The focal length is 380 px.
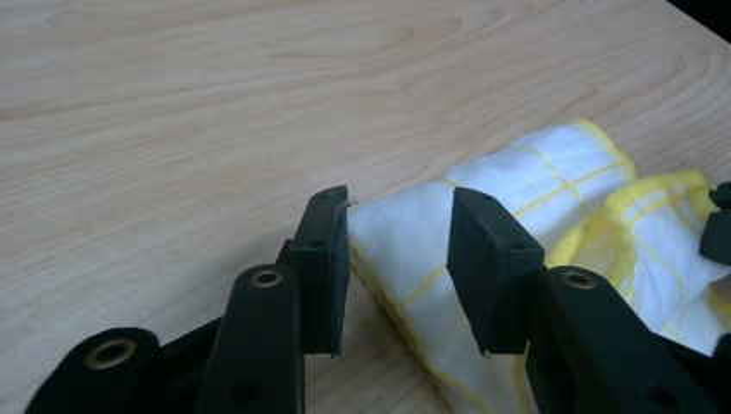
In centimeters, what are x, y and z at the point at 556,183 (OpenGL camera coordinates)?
(7.8, 1.0, -15.4)

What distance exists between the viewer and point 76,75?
163mm

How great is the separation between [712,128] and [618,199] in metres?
0.216

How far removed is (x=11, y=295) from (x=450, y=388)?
0.136 metres

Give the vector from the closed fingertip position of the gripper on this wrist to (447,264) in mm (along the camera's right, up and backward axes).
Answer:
(13, -8, 12)

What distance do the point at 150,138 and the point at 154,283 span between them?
64 mm

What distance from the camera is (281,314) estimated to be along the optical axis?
61 mm

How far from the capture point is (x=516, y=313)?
0.248ft

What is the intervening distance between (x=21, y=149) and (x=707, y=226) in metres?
0.251

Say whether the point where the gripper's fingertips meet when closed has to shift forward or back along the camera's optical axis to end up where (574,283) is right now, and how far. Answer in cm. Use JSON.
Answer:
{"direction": "back", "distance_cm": 4.5}

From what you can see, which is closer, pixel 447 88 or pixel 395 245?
pixel 395 245

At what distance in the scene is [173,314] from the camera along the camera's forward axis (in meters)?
0.120

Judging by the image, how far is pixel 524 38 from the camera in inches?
10.58

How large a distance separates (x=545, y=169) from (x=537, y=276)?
97mm

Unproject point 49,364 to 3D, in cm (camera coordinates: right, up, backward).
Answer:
(-9.0, -4.5, -10.6)

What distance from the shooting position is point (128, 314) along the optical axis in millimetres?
117

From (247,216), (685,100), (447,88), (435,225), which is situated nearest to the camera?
(435,225)

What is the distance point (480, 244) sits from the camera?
0.269 ft

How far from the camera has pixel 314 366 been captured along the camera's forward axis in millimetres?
121

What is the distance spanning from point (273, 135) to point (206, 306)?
0.263ft

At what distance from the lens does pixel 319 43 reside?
0.696ft

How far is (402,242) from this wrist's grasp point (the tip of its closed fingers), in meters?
0.009

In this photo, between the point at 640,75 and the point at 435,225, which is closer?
the point at 435,225

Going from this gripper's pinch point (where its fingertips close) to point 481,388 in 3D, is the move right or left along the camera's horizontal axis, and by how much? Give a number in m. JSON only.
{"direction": "right", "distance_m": 0.021}

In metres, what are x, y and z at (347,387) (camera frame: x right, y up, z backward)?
(-0.006, -0.058, -0.120)

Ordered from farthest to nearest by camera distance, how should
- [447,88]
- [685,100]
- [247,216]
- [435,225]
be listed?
[685,100]
[447,88]
[247,216]
[435,225]

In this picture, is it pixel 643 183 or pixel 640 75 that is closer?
pixel 643 183
